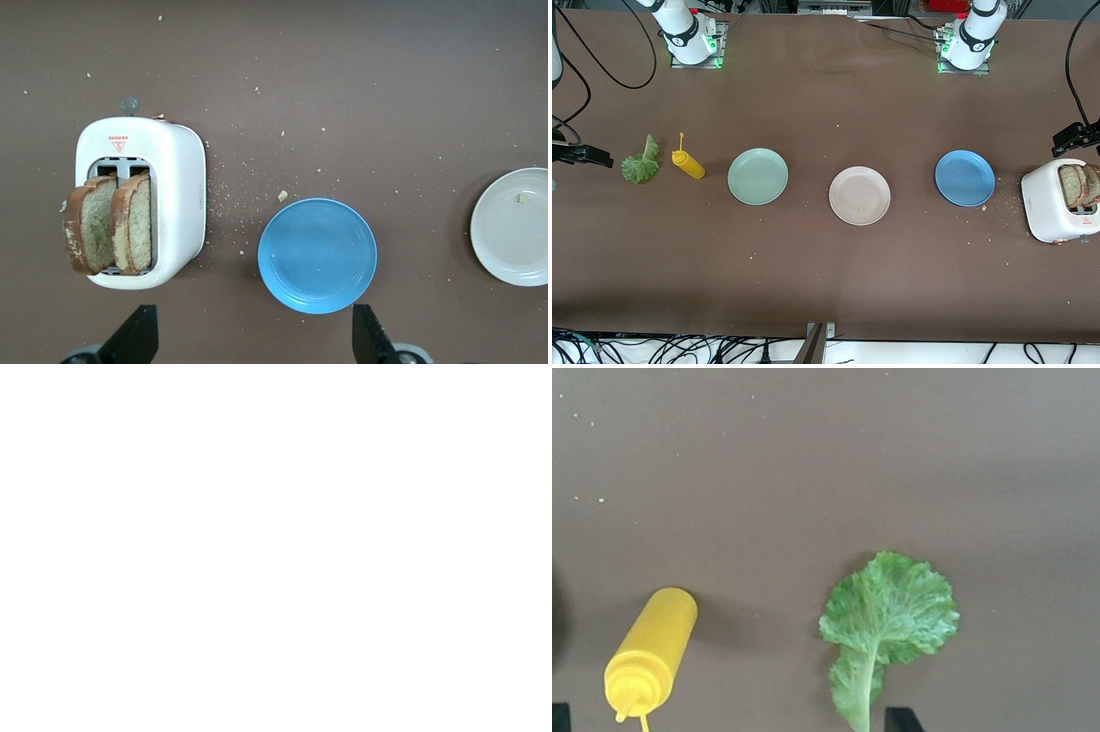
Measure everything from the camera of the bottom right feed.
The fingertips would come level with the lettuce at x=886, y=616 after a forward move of 12.2 inches.
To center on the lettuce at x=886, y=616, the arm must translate right.
